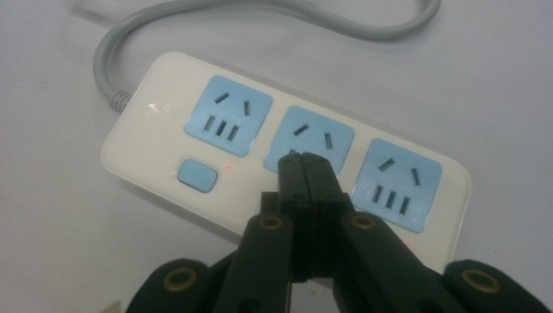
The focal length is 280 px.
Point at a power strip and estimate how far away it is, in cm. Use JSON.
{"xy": [208, 127], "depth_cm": 13.4}
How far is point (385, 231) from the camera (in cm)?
6.8
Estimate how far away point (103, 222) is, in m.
0.153
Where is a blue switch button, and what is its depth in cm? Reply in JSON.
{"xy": [196, 175], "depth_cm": 12.9}
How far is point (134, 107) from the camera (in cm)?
13.8
